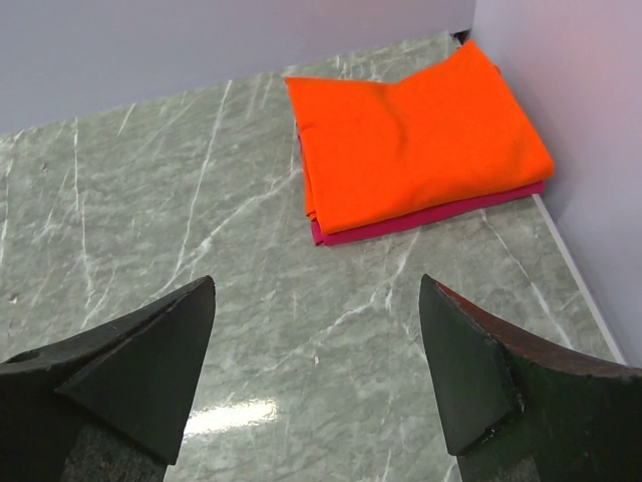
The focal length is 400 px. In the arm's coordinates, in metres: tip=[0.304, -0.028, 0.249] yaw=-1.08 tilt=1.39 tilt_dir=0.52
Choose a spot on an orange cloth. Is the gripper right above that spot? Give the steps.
Orange cloth: at (442, 136)
Going straight down, the gripper lands at: (365, 387)
Offset right in the image ≈ 0.096 m
Offset up in the image ≈ 0.241 m
Image right, in the arm's axes = (cos(yaw), sin(yaw)) = (cos(-1.08), sin(-1.08)) = (0.471, -0.882)
Image up, in the arm's axes = (-sin(yaw), cos(yaw)) = (0.882, 0.471)
Move = offset right × image right + offset up × image up = 0.096 × (0.471, -0.882) + 0.241 × (0.882, 0.471) = (0.258, 0.029) m
New position = tip + move = (0.304, -0.028) + (0.258, 0.029) = (0.562, 0.001) m
Distance to move = √(0.258² + 0.029²) = 0.260 m
Lined up (within 0.02 m)? 0.260 ≥ 0.02, so no
